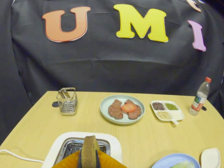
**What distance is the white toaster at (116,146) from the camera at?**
roughly 156 millimeters

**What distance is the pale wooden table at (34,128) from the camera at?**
roughly 345 millimeters

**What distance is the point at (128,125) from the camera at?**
roughly 417 millimeters

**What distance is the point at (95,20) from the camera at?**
roughly 600 millimeters

